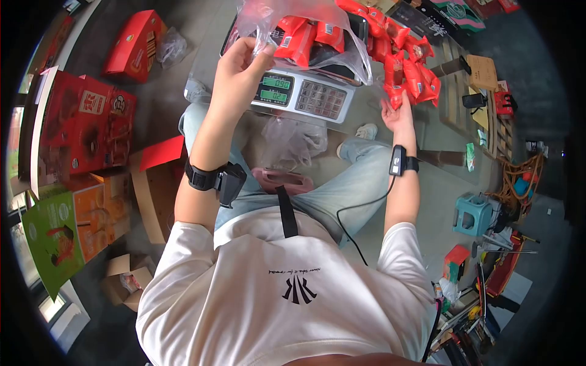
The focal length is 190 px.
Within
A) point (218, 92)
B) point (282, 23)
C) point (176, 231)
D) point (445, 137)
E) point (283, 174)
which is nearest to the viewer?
point (218, 92)

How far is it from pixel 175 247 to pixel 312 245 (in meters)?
0.249

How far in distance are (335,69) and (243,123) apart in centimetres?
59.9

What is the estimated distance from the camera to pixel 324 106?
44.4cm

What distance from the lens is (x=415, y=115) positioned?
1018 millimetres

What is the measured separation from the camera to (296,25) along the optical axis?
30.1 cm

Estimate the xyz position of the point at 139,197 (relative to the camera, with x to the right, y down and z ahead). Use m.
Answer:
(-0.664, 0.084, 0.617)

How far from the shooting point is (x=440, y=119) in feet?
3.316

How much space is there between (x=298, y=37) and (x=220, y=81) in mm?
235

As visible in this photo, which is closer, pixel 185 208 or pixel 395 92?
pixel 185 208

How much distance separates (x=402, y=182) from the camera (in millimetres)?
379

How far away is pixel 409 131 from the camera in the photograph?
404 mm

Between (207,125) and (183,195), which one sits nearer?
(207,125)

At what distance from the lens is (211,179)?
0.270 meters

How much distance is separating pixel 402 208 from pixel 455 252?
73.34 inches

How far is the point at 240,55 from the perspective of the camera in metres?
0.197

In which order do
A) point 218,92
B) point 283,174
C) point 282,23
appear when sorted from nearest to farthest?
1. point 218,92
2. point 282,23
3. point 283,174

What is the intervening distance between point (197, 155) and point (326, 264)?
0.273 meters

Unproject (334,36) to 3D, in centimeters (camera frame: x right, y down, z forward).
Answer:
(9.5, -31.8, 32.4)

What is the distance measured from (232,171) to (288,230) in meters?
0.194

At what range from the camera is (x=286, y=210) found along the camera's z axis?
1.445 ft

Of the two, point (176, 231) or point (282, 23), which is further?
point (282, 23)

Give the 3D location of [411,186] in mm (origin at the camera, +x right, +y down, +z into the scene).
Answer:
(274, 19, 369)
